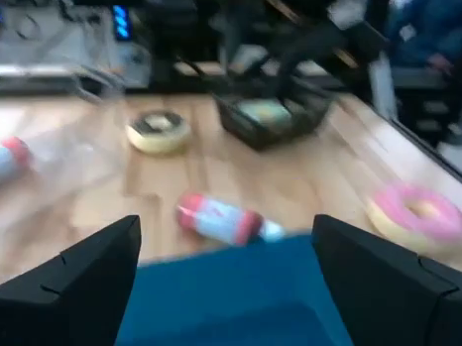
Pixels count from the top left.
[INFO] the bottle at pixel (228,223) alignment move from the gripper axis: 0.6 inches to the right; 3.3 inches down
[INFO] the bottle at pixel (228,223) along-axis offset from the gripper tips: 6.0 inches
